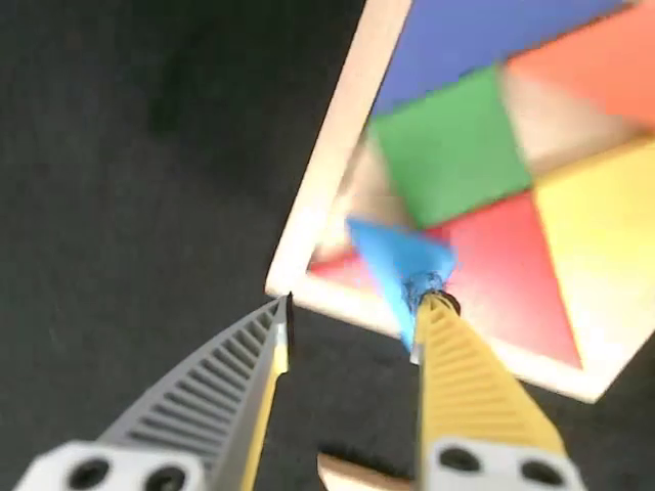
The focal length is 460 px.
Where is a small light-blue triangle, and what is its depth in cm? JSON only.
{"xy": [394, 257], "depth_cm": 13.7}
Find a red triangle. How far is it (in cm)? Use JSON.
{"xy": [500, 270], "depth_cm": 14.0}
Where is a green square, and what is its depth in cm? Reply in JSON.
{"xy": [450, 148], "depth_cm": 12.6}
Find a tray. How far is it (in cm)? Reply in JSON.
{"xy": [328, 174], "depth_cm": 12.9}
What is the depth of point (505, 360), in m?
0.152
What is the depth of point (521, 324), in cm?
14.7
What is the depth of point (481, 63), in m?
0.118
